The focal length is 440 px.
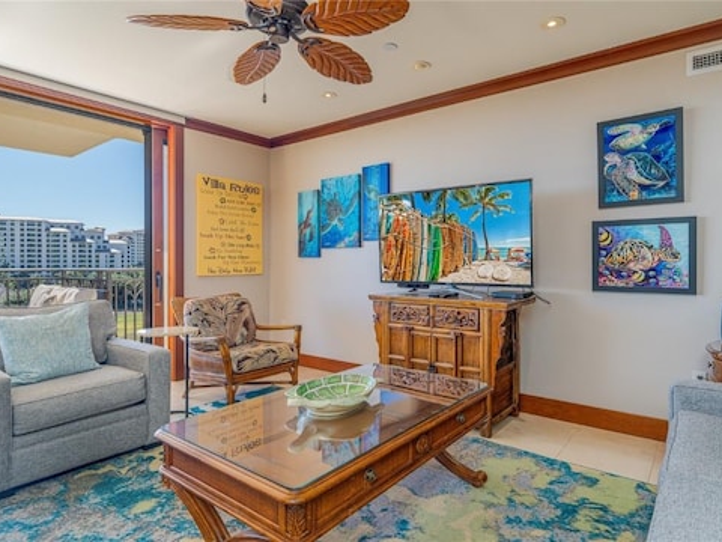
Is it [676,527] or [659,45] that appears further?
[659,45]

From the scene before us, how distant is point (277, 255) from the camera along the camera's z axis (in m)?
5.10

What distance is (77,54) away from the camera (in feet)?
10.1

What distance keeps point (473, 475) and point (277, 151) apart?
4021 mm

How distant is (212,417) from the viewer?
1.91 metres

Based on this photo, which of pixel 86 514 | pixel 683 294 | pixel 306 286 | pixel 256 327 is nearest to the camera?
pixel 86 514

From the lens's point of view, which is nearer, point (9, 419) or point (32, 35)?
point (9, 419)

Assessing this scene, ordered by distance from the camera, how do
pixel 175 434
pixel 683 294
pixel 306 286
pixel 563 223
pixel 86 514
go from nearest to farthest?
pixel 175 434 < pixel 86 514 < pixel 683 294 < pixel 563 223 < pixel 306 286

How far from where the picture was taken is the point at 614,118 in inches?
111

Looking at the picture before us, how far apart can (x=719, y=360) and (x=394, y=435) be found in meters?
1.76

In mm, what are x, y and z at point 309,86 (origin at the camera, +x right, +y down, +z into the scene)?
(-401, -1457, 3519)

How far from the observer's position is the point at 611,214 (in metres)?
2.83

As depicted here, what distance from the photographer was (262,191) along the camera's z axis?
5.05 m

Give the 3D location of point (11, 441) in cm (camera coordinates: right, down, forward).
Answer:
(-169, 83, 226)

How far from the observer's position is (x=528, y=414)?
3228 millimetres

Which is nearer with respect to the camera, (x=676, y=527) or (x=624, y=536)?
(x=676, y=527)

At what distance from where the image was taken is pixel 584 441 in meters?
2.73

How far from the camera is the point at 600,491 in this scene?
6.96 ft

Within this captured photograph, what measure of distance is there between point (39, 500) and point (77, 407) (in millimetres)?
440

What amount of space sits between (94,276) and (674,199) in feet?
16.2

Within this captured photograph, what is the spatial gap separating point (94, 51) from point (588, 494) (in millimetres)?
3928

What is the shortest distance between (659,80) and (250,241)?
3942mm

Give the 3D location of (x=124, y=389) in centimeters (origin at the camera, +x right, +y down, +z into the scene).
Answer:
(-136, 68, 265)
